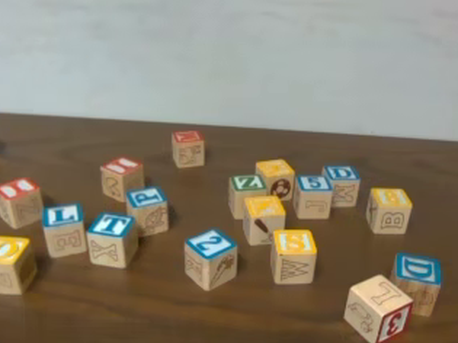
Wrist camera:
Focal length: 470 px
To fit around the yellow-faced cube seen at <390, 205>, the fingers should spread 1.4 in.
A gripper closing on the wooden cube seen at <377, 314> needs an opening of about 1.8 in.
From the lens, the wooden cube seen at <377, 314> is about 11.8 in away.
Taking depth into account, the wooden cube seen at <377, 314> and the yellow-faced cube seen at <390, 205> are 5.2 in apart.
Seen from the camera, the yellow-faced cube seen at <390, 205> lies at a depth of 16.0 in.
